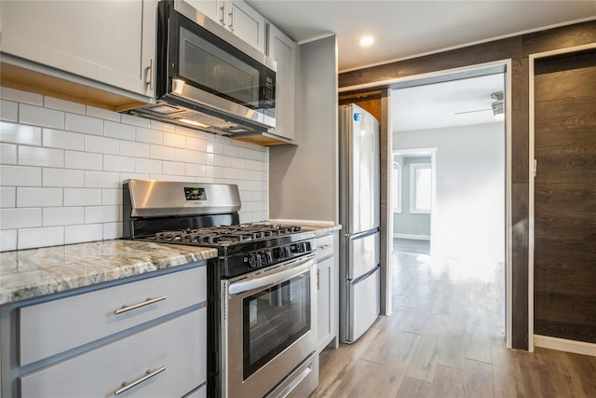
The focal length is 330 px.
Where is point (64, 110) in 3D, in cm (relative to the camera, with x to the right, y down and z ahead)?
(-100, -38, 139)

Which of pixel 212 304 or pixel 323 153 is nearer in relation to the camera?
pixel 212 304

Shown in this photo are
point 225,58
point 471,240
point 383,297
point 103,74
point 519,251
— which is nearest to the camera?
point 103,74

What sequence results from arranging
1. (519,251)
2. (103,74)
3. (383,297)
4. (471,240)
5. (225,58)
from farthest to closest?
(471,240), (383,297), (519,251), (225,58), (103,74)

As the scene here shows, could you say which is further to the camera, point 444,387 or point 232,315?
point 444,387

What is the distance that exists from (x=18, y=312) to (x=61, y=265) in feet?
0.83

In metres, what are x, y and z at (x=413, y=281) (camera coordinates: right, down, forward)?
(1.50, 1.08, 4.26)

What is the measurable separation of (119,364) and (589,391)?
249 cm

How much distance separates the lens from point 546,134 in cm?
244

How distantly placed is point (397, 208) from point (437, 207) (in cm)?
243

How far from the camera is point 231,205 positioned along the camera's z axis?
2186 millimetres

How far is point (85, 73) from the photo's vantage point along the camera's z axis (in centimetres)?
119

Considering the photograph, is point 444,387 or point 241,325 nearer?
point 241,325

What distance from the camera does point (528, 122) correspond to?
2.40m

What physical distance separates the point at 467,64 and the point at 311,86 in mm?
1282

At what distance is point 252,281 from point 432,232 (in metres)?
5.48

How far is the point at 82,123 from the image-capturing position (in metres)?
1.46

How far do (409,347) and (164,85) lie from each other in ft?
7.73

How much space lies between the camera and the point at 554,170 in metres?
2.42

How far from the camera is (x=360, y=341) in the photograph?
2529 millimetres

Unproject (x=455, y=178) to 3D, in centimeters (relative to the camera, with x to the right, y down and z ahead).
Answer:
(291, -38, 603)

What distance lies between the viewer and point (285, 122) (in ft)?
7.77

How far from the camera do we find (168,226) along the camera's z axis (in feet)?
5.72
